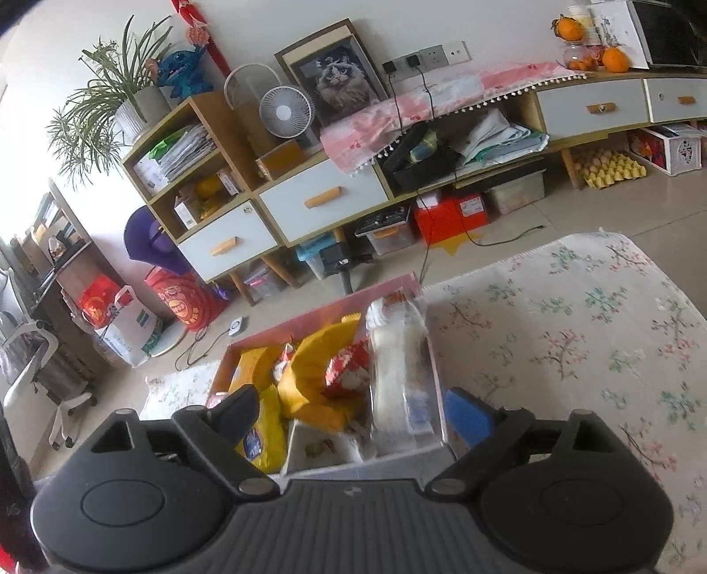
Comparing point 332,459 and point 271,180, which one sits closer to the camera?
point 332,459

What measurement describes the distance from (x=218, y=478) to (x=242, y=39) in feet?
4.348

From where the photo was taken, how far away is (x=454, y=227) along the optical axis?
994mm

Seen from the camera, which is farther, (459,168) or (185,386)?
(459,168)

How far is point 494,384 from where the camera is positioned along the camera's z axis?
247 millimetres

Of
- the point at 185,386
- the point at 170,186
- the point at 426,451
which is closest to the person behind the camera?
the point at 426,451

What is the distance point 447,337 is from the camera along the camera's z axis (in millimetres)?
308

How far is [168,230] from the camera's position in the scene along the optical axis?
1.046m

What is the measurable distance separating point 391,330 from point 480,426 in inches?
6.19

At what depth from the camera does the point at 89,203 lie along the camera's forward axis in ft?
4.001

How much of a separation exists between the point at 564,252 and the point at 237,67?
1210mm

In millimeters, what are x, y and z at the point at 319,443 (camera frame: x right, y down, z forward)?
(-26, 98, 232)

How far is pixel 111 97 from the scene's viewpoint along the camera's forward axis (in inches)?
29.60

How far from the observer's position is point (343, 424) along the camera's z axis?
0.222 meters

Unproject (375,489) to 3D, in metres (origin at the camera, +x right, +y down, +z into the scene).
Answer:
(0.004, 0.034, 0.056)

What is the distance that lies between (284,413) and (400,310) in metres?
0.139

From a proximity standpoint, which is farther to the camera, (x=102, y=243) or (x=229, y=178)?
(x=102, y=243)

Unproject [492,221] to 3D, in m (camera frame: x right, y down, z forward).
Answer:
(0.451, -0.295, 0.979)

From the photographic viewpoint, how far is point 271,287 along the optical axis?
1.242m

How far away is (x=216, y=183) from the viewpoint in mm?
1080

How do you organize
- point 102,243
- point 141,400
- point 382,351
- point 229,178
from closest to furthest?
point 382,351 < point 229,178 < point 141,400 < point 102,243

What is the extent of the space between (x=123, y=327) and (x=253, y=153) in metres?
1.080

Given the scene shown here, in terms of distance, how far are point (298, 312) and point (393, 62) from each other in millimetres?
936
